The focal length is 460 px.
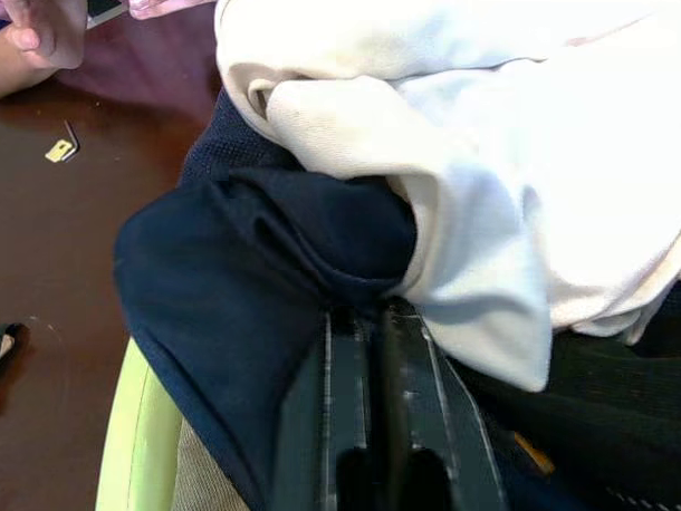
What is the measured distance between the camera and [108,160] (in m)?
0.356

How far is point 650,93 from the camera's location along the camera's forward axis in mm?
108

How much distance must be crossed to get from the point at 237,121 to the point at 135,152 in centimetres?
28.3

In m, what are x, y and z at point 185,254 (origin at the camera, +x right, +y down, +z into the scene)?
(-0.034, 0.000, 0.099)

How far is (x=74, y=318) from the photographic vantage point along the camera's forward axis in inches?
10.91

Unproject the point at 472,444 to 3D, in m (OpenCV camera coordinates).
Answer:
(0.019, 0.027, 0.065)

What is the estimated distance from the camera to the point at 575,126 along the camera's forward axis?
104mm

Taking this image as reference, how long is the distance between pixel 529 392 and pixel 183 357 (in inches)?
2.69

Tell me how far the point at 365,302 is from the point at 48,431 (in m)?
0.232

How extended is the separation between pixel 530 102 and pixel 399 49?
0.035 meters

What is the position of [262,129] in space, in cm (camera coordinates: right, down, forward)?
(-1.7, -2.8, 10.0)

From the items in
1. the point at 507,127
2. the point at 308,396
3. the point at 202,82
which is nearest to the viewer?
the point at 308,396

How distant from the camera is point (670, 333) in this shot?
0.097 meters

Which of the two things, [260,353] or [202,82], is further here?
[202,82]

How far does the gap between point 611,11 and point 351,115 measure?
86 mm

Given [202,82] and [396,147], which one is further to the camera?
[202,82]

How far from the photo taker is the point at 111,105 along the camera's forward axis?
1.285 feet

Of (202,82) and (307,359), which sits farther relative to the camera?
(202,82)

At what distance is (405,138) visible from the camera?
3.09 inches

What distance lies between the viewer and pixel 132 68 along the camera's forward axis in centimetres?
40.3

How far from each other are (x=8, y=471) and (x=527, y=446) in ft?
0.874

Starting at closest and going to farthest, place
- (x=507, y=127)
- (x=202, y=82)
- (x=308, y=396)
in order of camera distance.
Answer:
(x=308, y=396) < (x=507, y=127) < (x=202, y=82)

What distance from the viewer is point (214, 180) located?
0.102 m
